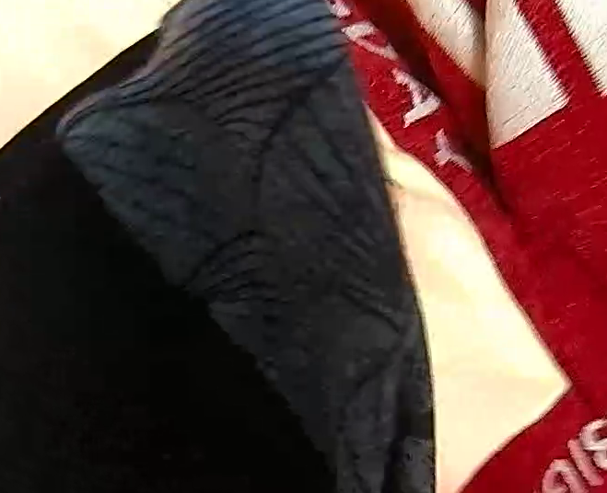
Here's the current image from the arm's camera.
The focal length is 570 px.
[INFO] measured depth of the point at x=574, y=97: 21.6cm
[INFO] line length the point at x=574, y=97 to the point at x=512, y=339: 11.0cm
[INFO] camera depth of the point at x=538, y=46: 21.3cm
